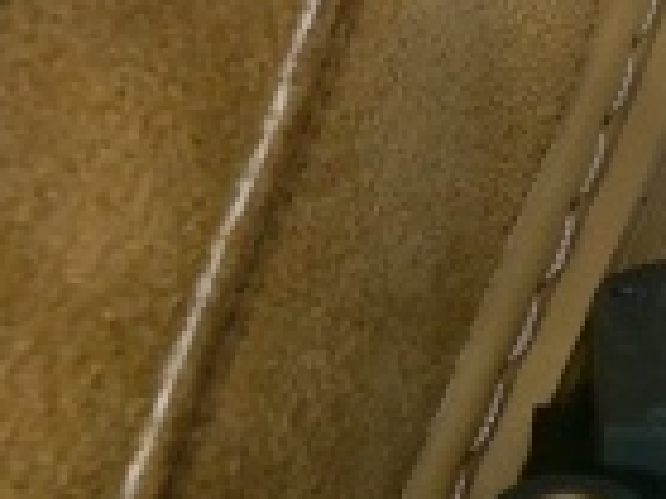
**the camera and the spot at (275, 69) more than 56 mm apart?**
yes

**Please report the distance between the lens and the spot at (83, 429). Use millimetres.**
78 mm

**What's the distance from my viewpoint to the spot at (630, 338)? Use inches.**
3.3 in

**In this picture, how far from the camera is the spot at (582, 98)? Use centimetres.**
10.1 cm

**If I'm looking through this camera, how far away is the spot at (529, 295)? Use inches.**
3.8 in

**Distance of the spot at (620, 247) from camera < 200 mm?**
yes

